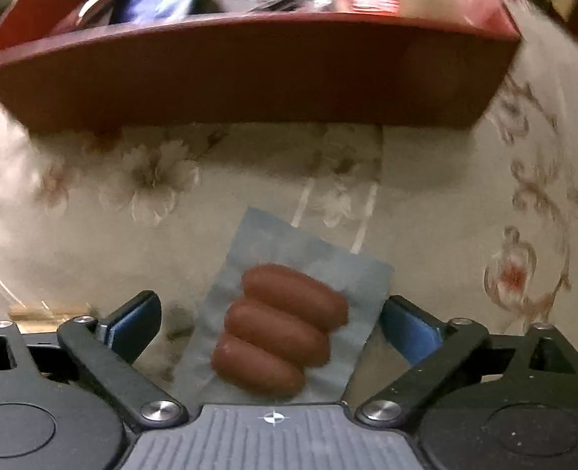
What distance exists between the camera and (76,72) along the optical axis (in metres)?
0.148

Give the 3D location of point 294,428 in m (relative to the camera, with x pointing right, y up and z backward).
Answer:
(0.001, -0.031, -0.055)

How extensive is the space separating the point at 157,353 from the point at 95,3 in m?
0.205

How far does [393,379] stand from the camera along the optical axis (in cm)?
14.4

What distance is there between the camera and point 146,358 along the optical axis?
0.500 ft

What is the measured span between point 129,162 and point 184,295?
8.0 cm

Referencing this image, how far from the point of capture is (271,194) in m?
0.175

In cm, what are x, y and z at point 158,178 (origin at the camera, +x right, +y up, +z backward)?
(-6.7, 2.8, -18.2)

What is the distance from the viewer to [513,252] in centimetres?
15.8

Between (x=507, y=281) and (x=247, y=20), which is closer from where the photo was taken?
(x=247, y=20)

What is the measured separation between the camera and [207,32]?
0.428 feet

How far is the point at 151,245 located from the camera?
0.559 ft

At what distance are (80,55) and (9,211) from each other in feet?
0.363

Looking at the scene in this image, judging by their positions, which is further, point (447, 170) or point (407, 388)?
point (447, 170)

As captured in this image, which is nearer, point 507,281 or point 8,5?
point 507,281

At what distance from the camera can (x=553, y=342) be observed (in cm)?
7.4

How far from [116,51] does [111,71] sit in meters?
0.015
